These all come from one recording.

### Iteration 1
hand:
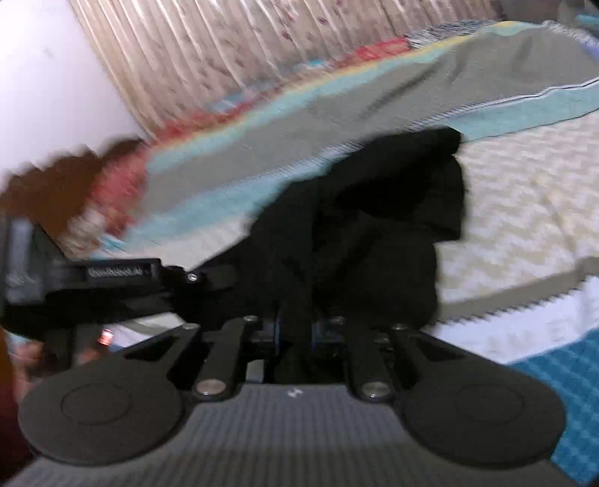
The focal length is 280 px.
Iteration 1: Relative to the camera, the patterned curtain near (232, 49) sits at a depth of 103.3 cm.
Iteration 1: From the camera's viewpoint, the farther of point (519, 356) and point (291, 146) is point (291, 146).

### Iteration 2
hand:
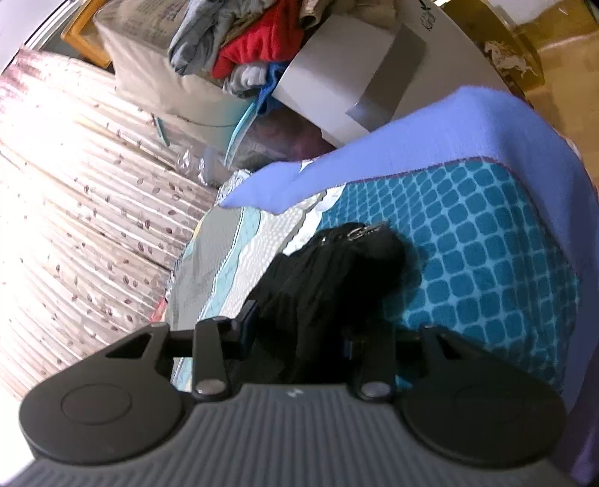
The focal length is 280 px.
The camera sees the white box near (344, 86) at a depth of 28.7 cm.
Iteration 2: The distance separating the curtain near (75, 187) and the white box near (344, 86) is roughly 148.8 cm.
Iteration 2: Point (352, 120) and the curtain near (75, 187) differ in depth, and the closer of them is point (352, 120).

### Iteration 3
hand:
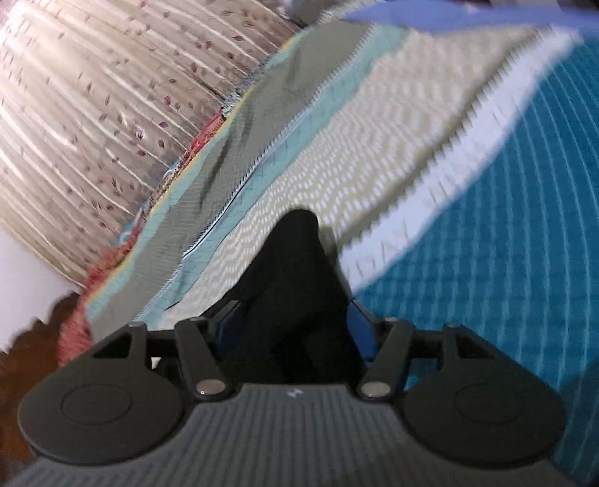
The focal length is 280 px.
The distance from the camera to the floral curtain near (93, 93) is 94.2 cm.
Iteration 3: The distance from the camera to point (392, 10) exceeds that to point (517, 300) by 26.1 cm.
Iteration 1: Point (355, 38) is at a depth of 94.4 cm.
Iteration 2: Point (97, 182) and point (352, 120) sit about 140.4 cm from each other.
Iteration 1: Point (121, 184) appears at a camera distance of 91.5 cm.
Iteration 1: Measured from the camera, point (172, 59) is 109.4 cm away.
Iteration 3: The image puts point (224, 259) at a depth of 45.6 cm.
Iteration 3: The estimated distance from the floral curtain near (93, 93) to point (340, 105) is 125.5 cm.
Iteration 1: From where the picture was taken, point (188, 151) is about 84.8 cm away.
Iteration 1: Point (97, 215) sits 83.2 cm from the camera.
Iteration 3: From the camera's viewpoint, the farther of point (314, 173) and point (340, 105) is point (340, 105).
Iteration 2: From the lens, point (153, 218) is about 129.9 cm away.
